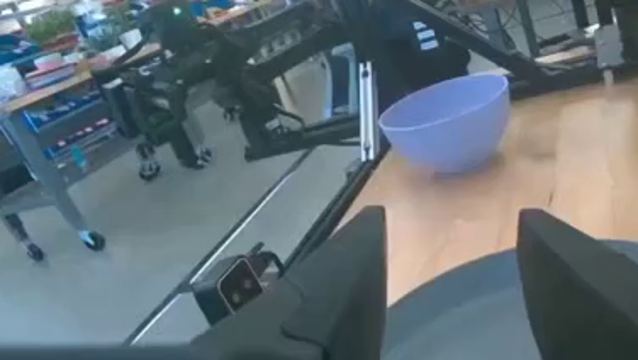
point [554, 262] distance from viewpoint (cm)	8
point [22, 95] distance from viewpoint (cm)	387
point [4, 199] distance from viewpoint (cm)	437
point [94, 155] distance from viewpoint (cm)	445
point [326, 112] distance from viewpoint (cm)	98
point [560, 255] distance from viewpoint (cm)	8
